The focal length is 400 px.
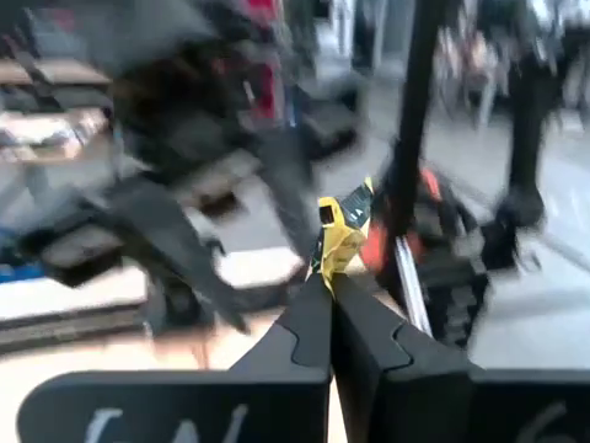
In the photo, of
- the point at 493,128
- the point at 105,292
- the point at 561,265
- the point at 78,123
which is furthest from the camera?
the point at 493,128

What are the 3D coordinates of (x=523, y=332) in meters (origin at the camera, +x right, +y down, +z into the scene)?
(1.097, 0.536, 1.900)

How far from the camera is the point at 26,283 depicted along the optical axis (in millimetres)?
728

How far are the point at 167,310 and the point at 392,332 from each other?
23.87 inches

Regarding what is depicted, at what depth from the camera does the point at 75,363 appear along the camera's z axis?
0.57 meters

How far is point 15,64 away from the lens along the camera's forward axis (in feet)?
12.53

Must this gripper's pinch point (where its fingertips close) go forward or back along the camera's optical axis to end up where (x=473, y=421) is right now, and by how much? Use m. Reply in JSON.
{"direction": "back", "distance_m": 0.074}

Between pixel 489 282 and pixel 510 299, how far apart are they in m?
1.58

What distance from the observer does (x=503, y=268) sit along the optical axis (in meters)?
0.78

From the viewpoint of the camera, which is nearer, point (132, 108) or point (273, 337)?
point (273, 337)

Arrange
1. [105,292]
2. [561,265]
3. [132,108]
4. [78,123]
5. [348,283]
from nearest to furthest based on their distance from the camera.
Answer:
[348,283], [132,108], [105,292], [78,123], [561,265]

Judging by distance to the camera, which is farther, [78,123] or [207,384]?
[78,123]

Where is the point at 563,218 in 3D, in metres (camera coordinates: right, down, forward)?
(2.015, -0.023, 2.969)

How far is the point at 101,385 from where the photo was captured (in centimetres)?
3.4

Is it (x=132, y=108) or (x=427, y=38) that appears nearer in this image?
(x=132, y=108)

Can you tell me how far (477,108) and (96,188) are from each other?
18.544ft

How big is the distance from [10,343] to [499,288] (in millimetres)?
2265

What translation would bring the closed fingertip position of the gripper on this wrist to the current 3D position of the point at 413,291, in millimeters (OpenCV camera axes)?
(188, 96, 553)

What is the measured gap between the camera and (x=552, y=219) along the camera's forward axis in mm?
2947

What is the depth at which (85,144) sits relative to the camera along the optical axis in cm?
178.7

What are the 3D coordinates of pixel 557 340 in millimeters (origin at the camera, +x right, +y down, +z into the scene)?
(1236, 560, 1858)

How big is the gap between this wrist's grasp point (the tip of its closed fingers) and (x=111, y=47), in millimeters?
133

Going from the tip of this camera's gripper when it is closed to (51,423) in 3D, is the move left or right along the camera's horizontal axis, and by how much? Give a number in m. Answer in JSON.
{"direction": "left", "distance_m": 0.031}

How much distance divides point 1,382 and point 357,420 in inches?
25.59

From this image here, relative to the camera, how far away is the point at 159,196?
0.17 m

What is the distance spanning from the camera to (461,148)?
14.779ft

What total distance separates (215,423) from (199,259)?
13.7 centimetres
